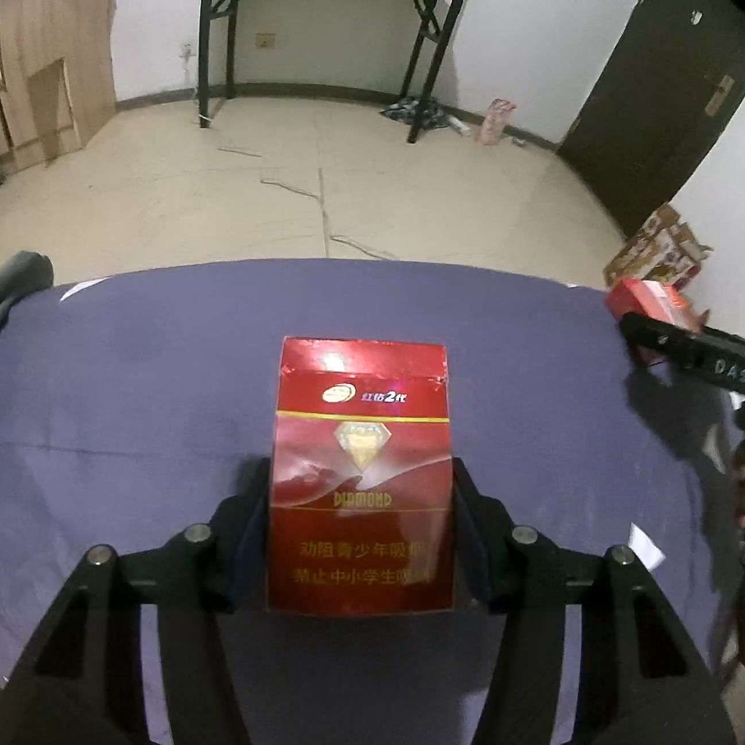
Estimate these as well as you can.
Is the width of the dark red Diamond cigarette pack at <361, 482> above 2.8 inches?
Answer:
Nope.
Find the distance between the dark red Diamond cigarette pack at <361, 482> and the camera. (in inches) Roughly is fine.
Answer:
4 inches.
